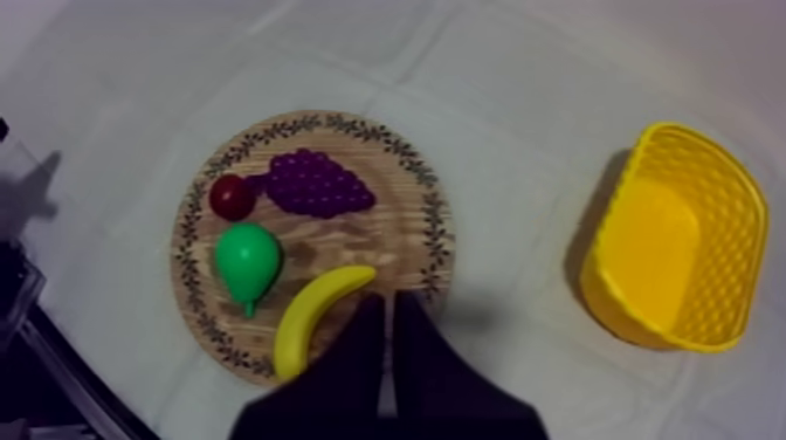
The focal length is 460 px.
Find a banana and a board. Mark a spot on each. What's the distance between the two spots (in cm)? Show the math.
Banana: pixel (300, 318), depth ≈ 39.9 cm
Board: pixel (415, 252), depth ≈ 45.1 cm
Offset across the image ≈ 12.1 cm
Depth offset = 45.1 - 39.9 = 5.2 cm
Distance = sqrt(offset across the image^2 + depth offset^2) = sqrt(12.1^2 + 5.2^2) = 13.2 cm
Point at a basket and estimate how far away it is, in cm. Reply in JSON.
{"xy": [673, 252], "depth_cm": 46.0}
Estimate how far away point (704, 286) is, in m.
0.422
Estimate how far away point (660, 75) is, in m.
0.543
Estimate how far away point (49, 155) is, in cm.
50.3
